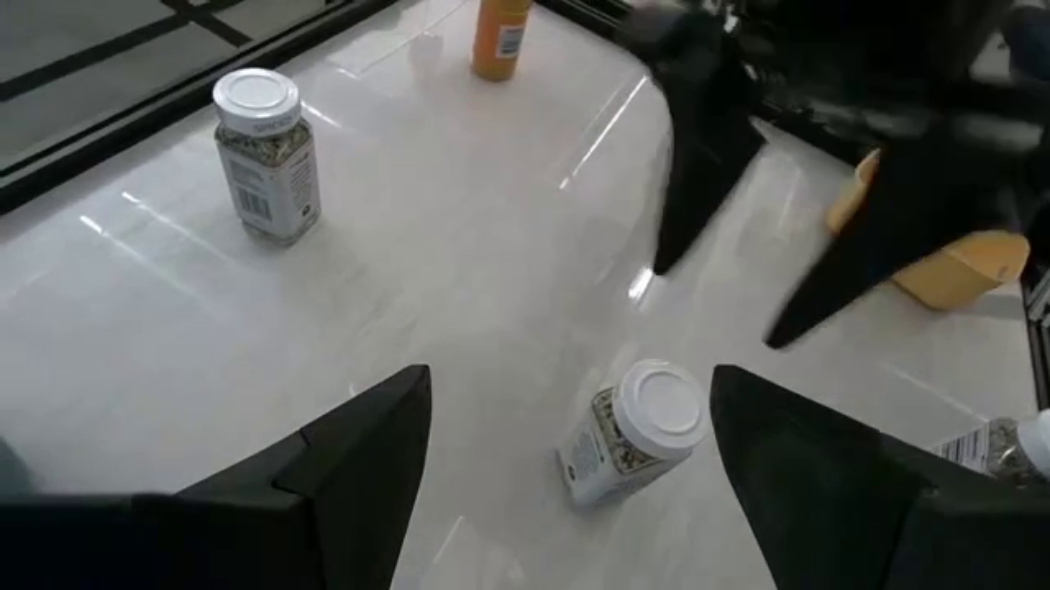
- viewer distance to the lid at pixel <253, 92>: 295 mm.
- the white-capped jar at pixel <264, 136> est. width: 52 mm.
- the white-capped jar at pixel <264, 136> depth value: 297 mm.
- the white-capped jar at pixel <264, 136> length estimate: 110 mm.
